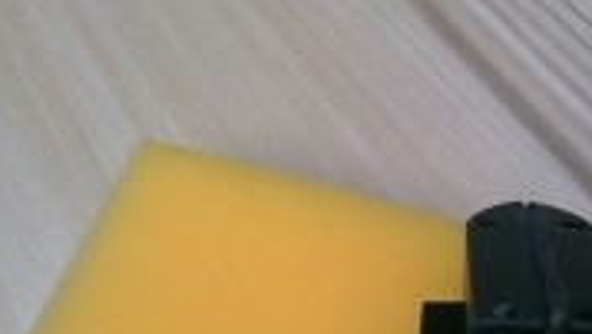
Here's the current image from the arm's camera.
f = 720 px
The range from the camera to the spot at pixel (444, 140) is 154 mm.
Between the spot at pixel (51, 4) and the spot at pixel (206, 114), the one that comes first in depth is the spot at pixel (206, 114).
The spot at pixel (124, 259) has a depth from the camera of 153 mm.
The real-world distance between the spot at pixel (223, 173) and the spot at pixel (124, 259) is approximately 27 mm.
